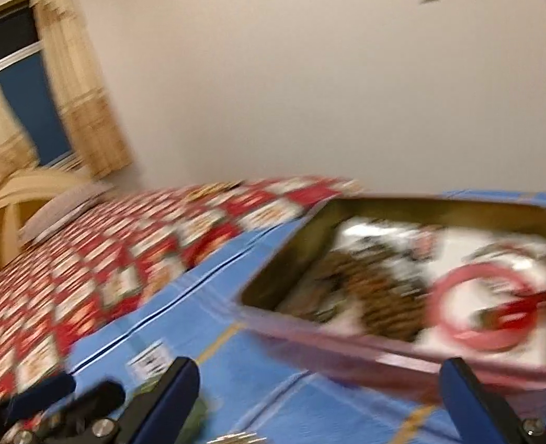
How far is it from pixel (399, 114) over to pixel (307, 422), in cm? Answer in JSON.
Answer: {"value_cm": 130.1}
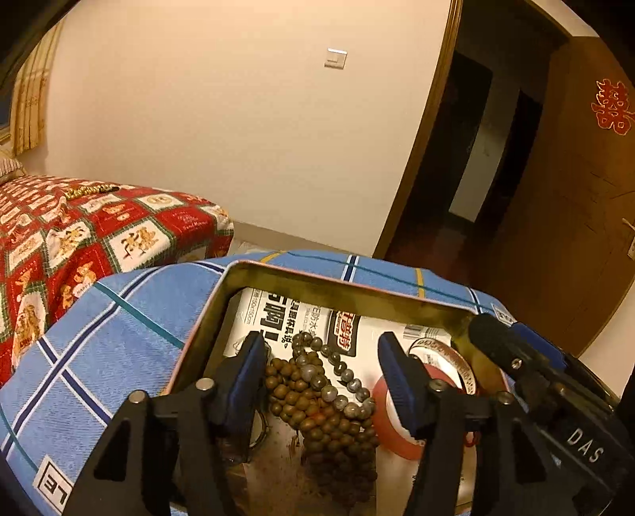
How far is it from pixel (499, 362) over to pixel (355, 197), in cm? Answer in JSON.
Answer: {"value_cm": 116.3}
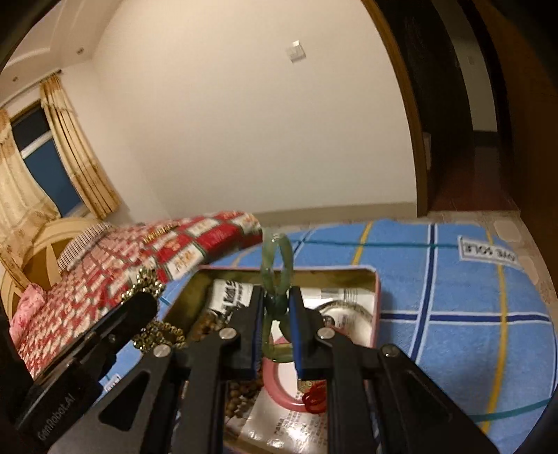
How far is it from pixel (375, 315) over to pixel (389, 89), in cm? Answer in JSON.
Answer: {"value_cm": 109.0}
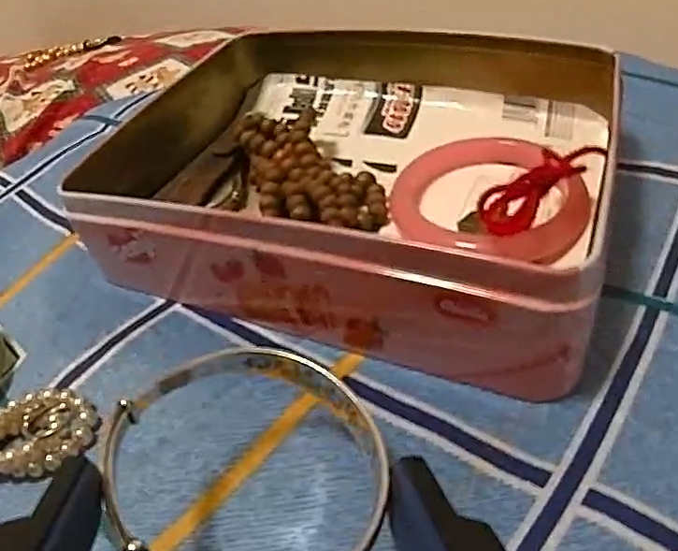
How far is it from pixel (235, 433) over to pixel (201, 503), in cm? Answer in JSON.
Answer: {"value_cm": 2.5}
